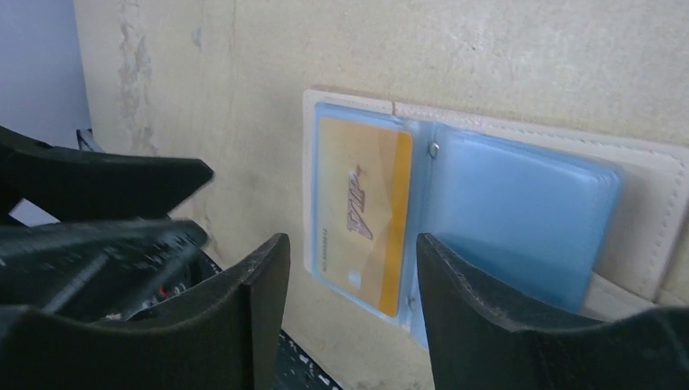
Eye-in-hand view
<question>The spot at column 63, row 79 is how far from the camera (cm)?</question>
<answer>about 55.1 centimetres</answer>
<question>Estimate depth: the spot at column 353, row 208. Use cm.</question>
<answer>about 18.3 centimetres</answer>
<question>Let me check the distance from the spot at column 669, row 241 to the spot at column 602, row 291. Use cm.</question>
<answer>about 2.3 centimetres</answer>
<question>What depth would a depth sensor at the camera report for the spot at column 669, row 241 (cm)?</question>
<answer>about 10.5 centimetres</answer>
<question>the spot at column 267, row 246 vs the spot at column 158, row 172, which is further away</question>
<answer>the spot at column 158, row 172</answer>
